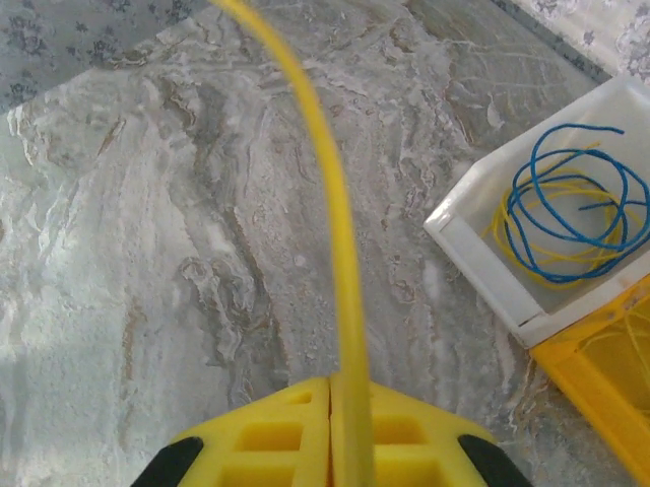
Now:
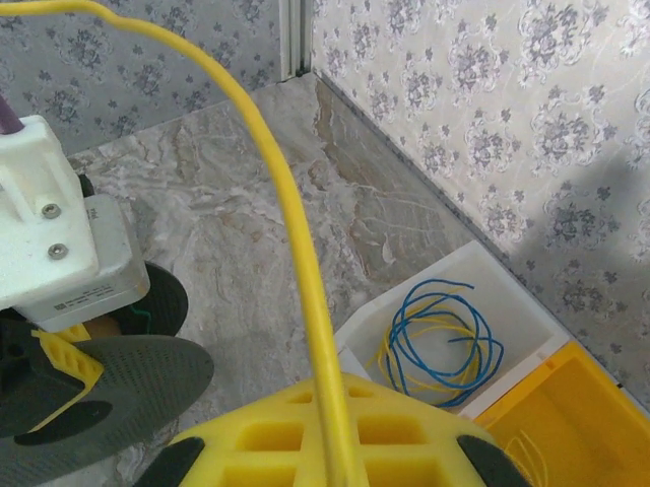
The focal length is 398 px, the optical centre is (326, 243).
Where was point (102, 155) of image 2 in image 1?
[161, 43]
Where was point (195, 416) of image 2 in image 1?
[290, 299]
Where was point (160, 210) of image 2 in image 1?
[229, 93]
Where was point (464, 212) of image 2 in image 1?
[592, 59]
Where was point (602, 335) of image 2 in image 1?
out of view
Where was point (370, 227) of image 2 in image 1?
[470, 88]
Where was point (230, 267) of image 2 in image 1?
[310, 145]
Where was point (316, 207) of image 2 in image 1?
[402, 72]
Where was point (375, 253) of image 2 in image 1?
[478, 116]
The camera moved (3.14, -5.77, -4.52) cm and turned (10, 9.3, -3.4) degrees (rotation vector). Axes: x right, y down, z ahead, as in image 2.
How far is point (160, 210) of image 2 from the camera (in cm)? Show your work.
Match in image 1: (229, 93)
Lens distortion: small
Corrected for the turn = (229, 93) rotated by (-10, -9.3, 3.4) degrees = (171, 155)
Disparity in y = 155 − 210 = -55 px
Pixels from centre = 155 − 243 = -88 px
Depth = (focal length × move down − pixels from centre × move ahead) ÷ disparity = (398 × (-5.77) − (-88) × (-4.52)) ÷ (-55) = (-2296.46 − 397.76) ÷ (-55) = -2694.22 ÷ (-55) = 49.0 cm
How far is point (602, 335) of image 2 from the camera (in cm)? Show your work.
Match in image 1: out of view, so can't triangulate
Depth ≈ 41.3 cm
